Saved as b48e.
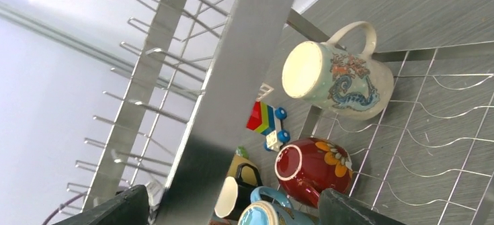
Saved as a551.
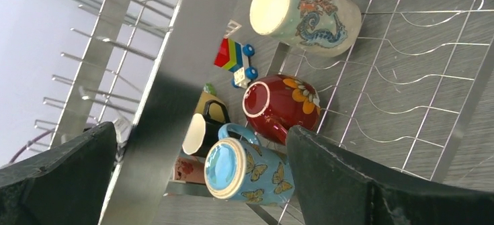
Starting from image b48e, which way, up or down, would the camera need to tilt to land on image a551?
down
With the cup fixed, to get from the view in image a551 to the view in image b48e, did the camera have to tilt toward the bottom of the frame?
no
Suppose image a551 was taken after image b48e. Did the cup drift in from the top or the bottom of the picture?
the bottom
